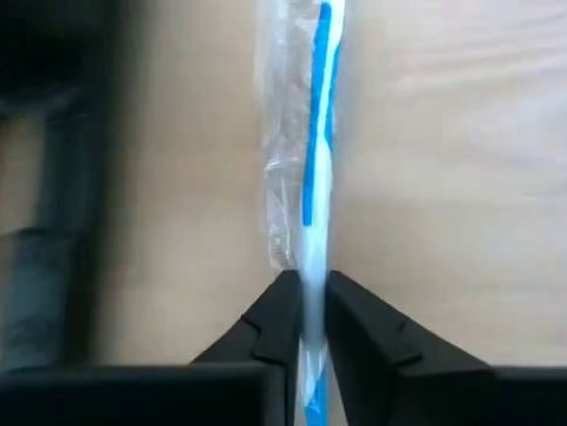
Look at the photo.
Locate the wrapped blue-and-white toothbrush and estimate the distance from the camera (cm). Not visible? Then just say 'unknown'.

(314, 154), 11 cm

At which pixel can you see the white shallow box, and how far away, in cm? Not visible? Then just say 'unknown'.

unknown

